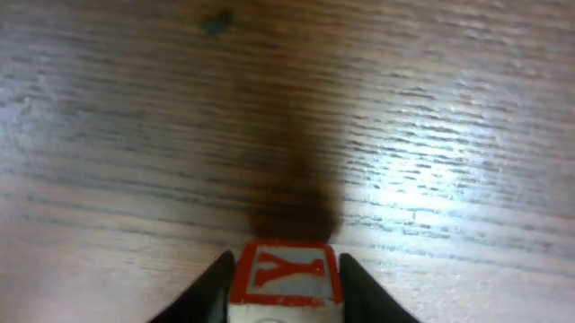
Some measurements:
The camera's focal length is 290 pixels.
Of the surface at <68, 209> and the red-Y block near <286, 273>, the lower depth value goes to the red-Y block near <286, 273>.
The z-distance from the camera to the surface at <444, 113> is 69 mm.
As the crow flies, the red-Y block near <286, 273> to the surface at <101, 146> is 61 mm.
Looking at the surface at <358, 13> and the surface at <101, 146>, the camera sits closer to the surface at <358, 13>.
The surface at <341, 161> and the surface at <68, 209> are 90 mm apart.
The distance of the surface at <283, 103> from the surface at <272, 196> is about 31 mm.
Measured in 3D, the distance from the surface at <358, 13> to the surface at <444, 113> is 32 mm.
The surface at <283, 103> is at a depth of 69 mm.
